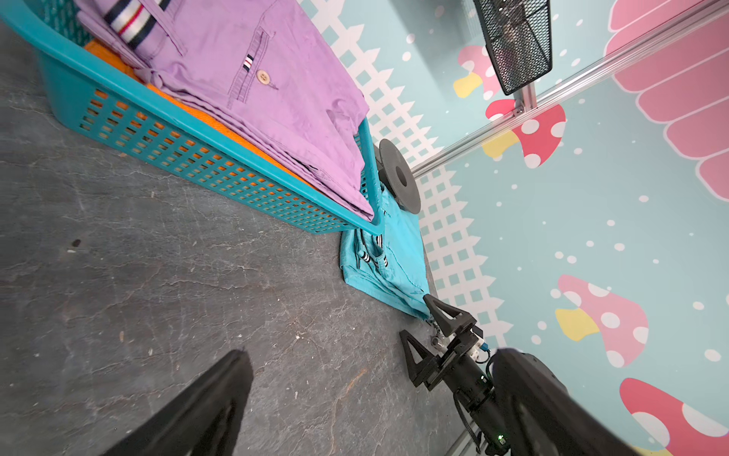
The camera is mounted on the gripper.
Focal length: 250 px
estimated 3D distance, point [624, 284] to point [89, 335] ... 87.7 cm.
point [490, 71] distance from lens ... 68.0 cm.
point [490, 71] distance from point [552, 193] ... 35.8 cm.
